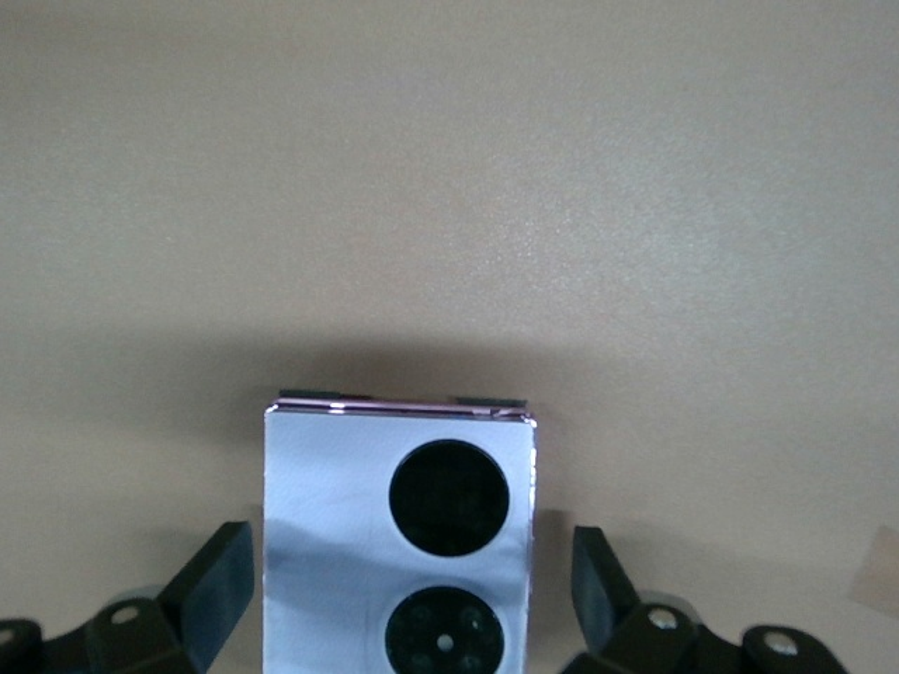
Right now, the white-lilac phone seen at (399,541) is 2.3cm from the gripper tips.
